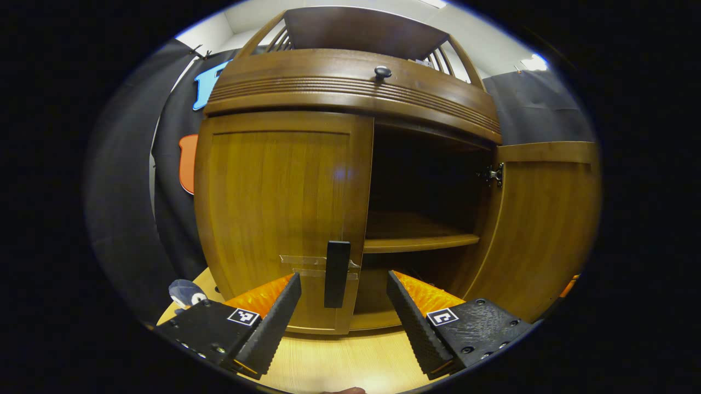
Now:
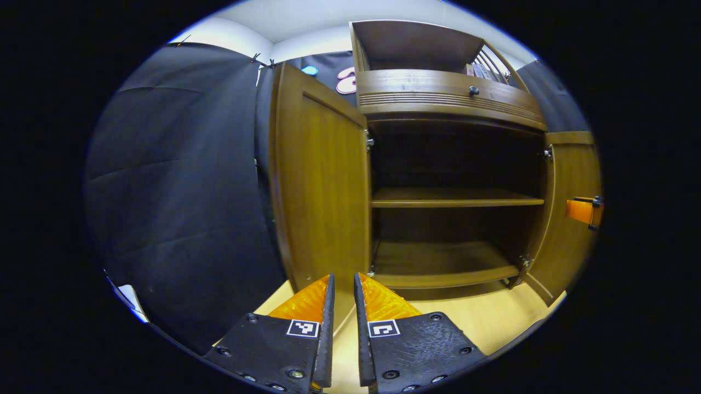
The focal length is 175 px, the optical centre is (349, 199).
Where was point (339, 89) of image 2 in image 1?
hidden
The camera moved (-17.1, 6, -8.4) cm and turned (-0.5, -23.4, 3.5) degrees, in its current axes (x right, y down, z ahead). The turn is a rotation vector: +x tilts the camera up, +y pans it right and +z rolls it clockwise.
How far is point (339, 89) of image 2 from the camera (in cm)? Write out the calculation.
Same point in image 1: hidden, so can't triangulate
Depth by eye ≈ 68.1 cm
